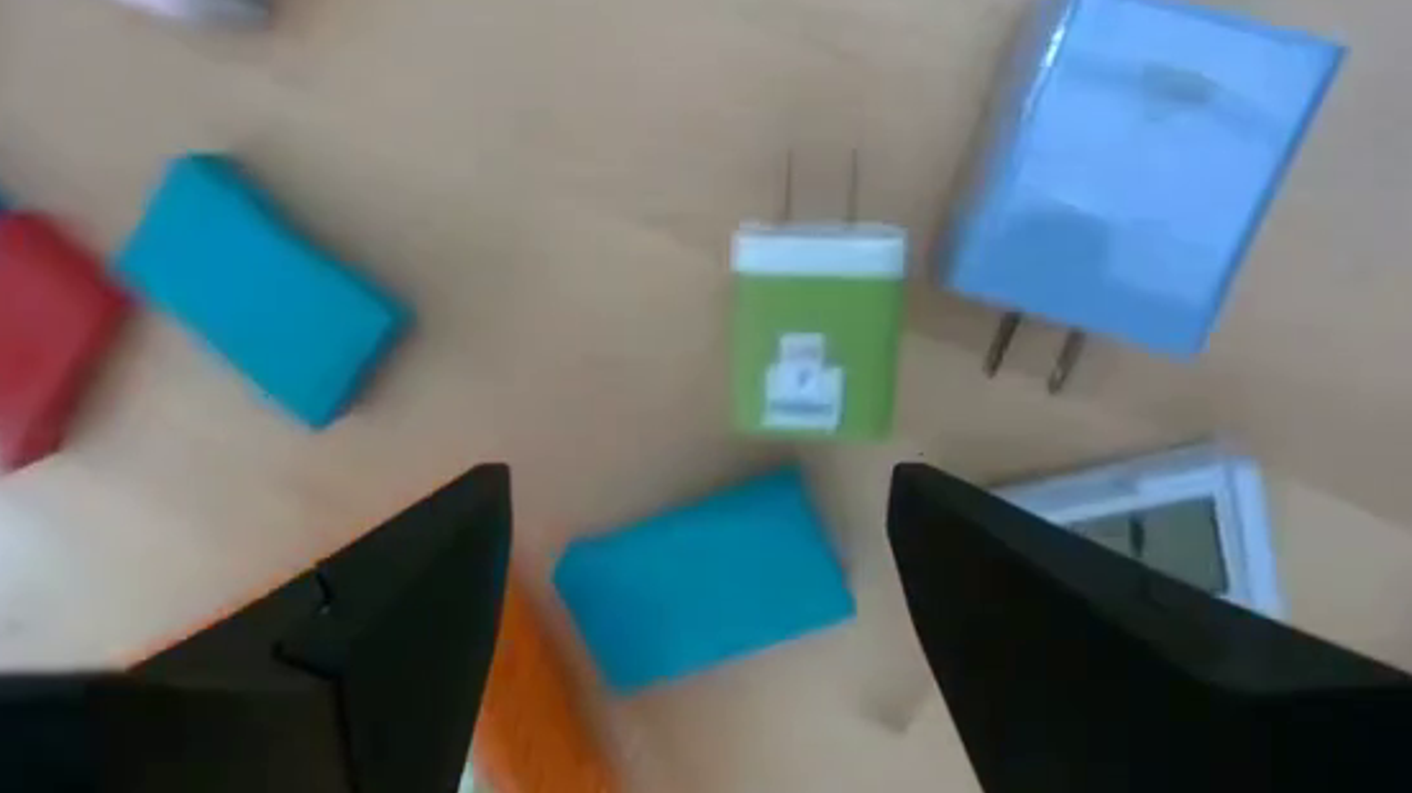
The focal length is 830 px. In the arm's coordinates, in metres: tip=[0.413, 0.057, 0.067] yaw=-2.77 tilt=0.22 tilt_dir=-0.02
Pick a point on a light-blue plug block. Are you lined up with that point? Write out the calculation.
Light-blue plug block: pixel (1137, 159)
Going straight down, the gripper lands at: (744, 384)
Error right in the image ≈ 0.065 m
Error up in the image ≈ 0.042 m
Image right, in the arm's axes = (cos(yaw), sin(yaw)) = (cos(-2.77), sin(-2.77)) = (-0.932, -0.363)
Image up, in the arm's axes = (-sin(yaw), cos(yaw)) = (0.363, -0.932)
Move = error right × image right + error up × image up = 0.065 × (-0.932, -0.363) + 0.042 × (0.363, -0.932) = (-0.045, -0.063) m
New position = tip + move = (0.413, 0.057) + (-0.045, -0.063) = (0.368, -0.006) m
Length of the move = √((-0.045)² + (-0.063)²) = 0.077 m
Lined up (within 0.02 m)? 0.077 ≥ 0.02, so no
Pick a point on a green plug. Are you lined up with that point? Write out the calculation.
Green plug: pixel (814, 323)
Going straight down, the gripper lands at: (744, 384)
Error right in the image ≈ 0.013 m
Error up in the image ≈ 0.013 m
Image right, in the arm's axes = (cos(yaw), sin(yaw)) = (cos(-2.77), sin(-2.77)) = (-0.932, -0.363)
Image up, in the arm's axes = (-sin(yaw), cos(yaw)) = (0.363, -0.932)
Move = error right × image right + error up × image up = 0.013 × (-0.932, -0.363) + 0.013 × (0.363, -0.932) = (-0.007, -0.017) m
New position = tip + move = (0.413, 0.057) + (-0.007, -0.017) = (0.406, 0.040) m
Length of the move = √((-0.007)² + (-0.017)²) = 0.018 m
Lined up (within 0.02 m)? 0.018 < 0.02, so yes
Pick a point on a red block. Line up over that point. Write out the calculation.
Red block: pixel (14, 341)
Going straight down, the gripper lands at: (744, 384)
Error right in the image ≈ -0.182 m
Error up in the image ≈ -0.005 m, after correcting for the viewing angle (in raw pixels, the point is above the landing spot)
Image right, in the arm's axes = (cos(yaw), sin(yaw)) = (cos(-2.77), sin(-2.77)) = (-0.932, -0.363)
Image up, in the arm's axes = (-sin(yaw), cos(yaw)) = (0.363, -0.932)
Move = error right × image right + error up × image up = -0.182 × (-0.932, -0.363) + (-0.005) × (0.363, -0.932) = (0.168, 0.071) m
New position = tip + move = (0.413, 0.057) + (0.168, 0.071) = (0.581, 0.128) m
Length of the move = √(0.168² + 0.071²) = 0.182 m
Lined up already (within 0.02 m)? 0.182 ≥ 0.02, so no
